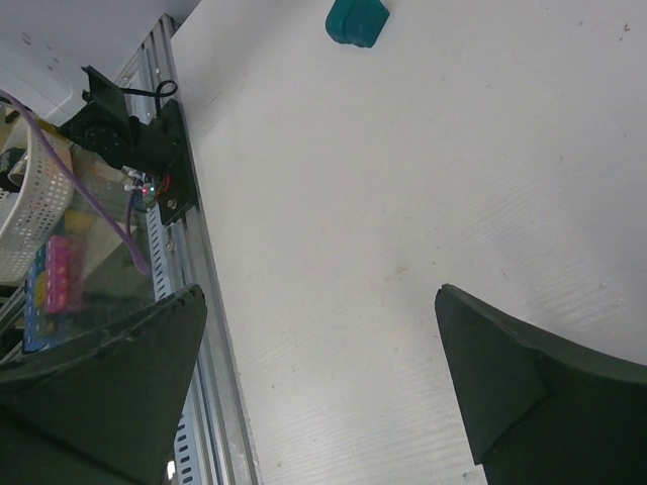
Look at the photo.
point (113,383) depth from viewpoint: 8.4 cm
further back: point (432,110) or point (273,268): point (273,268)
distance from point (562,213) to point (273,268): 25.5 cm
measured depth of point (334,343): 33.7 cm
foreground pick, point (388,292) vs point (562,213): point (562,213)
point (417,428) depth value: 28.0 cm
dist point (432,110) to point (334,343): 21.2 cm
point (417,428)–point (113,383) distance: 24.7 cm
